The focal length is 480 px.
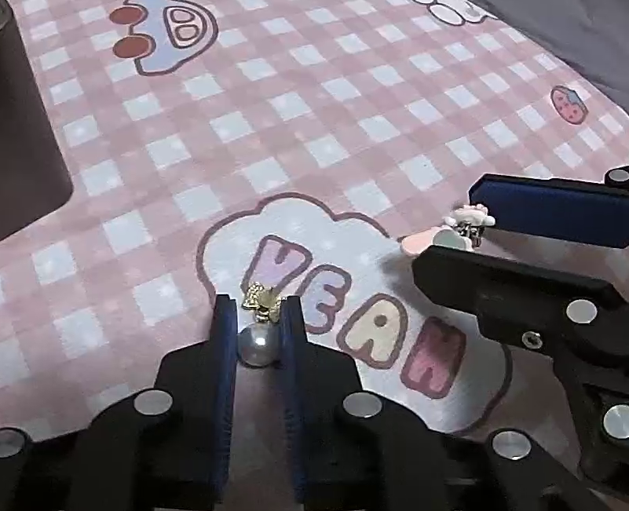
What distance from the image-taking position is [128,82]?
0.17 metres

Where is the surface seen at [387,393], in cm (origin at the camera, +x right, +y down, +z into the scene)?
(2.0, 3.7, 12.7)

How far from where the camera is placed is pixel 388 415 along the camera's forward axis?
8.0 cm

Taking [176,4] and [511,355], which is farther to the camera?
[176,4]

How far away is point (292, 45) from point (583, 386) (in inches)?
6.75

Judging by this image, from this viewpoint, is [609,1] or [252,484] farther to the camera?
[609,1]

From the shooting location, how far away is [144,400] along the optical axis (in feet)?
0.26

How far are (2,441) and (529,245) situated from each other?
6.33 inches

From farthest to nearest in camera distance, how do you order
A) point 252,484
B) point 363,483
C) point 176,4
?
point 176,4 > point 252,484 > point 363,483

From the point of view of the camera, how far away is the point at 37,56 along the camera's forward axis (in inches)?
6.68

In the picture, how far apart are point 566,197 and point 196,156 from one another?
117 mm

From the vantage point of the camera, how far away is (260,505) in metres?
0.11

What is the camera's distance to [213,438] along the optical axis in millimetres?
78

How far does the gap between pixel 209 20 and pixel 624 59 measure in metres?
0.71

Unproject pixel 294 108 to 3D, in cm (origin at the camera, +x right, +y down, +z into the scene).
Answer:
(-0.7, -5.4, 17.3)

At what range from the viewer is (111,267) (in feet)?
0.43

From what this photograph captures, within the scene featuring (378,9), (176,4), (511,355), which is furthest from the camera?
(378,9)

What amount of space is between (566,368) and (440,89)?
14.0 cm

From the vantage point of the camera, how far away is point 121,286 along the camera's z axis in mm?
129

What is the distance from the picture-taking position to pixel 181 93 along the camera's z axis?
16.9 cm

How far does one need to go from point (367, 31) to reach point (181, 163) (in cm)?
11.4

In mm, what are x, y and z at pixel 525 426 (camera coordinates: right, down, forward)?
(62, 51, 127)

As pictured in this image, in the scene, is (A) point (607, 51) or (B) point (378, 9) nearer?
(B) point (378, 9)
